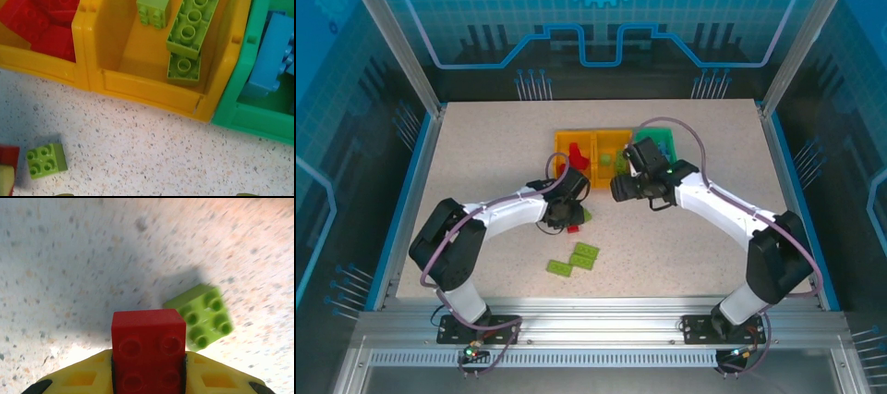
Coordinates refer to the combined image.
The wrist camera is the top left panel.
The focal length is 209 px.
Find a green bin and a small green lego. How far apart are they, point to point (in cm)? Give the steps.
Green bin: at (262, 122), depth ≈ 17.6 cm
Small green lego: at (45, 159), depth ≈ 21.6 cm
Gap across the image ≈ 20.8 cm
Depth gap = 21.6 - 17.6 = 4.0 cm
Straight-line distance = √(gap across the image² + depth gap²) = √(20.8² + 4.0²) = 21.2 cm
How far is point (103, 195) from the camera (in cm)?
22.5
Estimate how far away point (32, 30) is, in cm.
21.5
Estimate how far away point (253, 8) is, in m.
0.15
